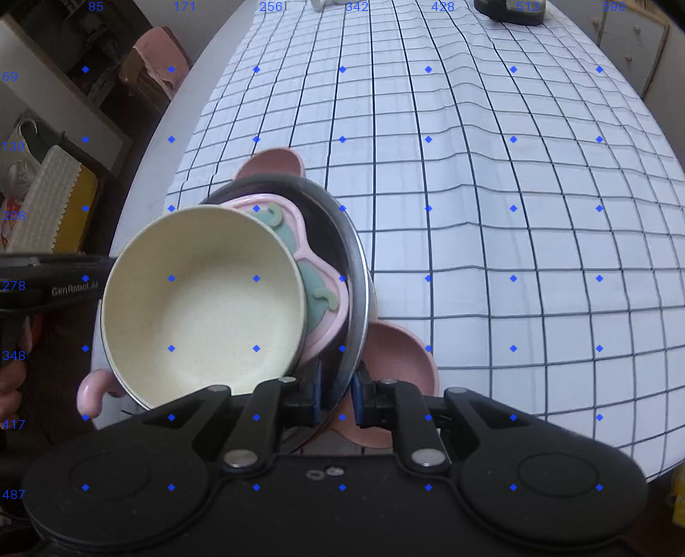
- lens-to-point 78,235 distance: 136.8 cm
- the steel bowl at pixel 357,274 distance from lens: 14.5 cm
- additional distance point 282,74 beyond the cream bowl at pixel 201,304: 22.9 cm
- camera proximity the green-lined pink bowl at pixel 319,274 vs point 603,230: The green-lined pink bowl at pixel 319,274
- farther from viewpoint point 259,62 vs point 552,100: Point 259,62
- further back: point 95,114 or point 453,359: Point 95,114
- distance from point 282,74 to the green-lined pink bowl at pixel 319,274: 40.6 cm
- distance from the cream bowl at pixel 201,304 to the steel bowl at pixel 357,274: 8.9 cm
